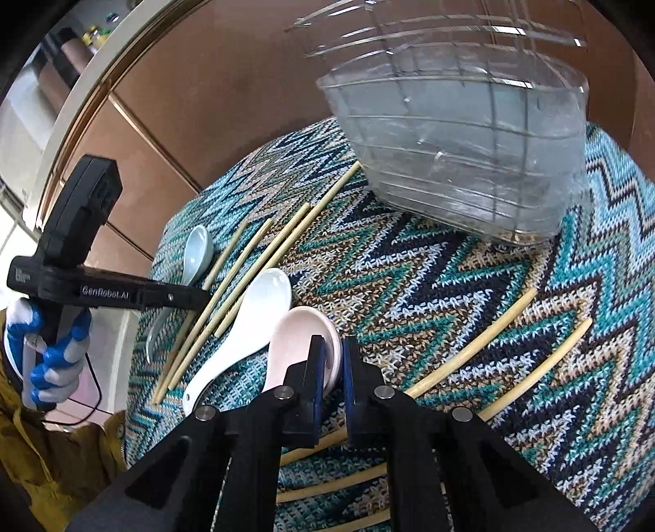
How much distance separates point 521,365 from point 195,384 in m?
0.19

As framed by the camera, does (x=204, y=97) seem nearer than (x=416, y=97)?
No

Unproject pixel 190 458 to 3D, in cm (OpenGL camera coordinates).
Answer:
(-3.5, -4.4, -4.3)

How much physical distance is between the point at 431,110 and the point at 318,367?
0.11m

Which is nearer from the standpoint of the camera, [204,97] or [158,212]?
[204,97]

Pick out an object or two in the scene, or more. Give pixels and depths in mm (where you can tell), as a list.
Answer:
- clear holder (462, 163)
- pink spoon (301, 343): 130 mm

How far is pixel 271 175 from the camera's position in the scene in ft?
0.86

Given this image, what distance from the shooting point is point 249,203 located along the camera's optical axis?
249mm

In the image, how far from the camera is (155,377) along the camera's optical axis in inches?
7.13

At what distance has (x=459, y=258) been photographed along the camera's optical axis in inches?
5.05

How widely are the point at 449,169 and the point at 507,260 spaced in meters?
0.06

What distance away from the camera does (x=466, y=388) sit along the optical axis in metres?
0.10

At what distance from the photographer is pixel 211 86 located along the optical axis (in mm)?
244

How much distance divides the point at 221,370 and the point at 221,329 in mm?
34

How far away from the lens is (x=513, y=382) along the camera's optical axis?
0.09m

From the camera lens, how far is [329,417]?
0.11 metres

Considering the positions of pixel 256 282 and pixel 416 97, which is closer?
pixel 416 97

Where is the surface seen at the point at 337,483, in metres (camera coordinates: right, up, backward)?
(0.002, -0.096, -0.089)
